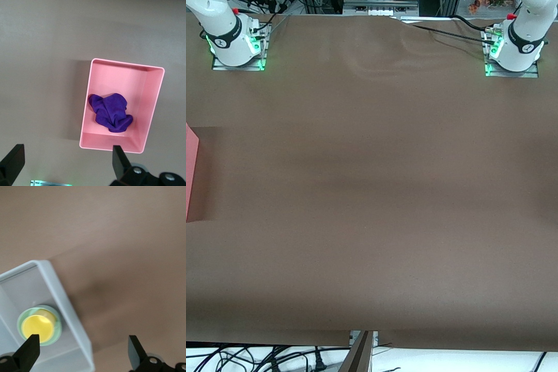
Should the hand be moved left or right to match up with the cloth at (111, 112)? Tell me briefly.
From what I can see, right.

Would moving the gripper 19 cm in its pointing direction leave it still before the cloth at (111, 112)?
Yes.

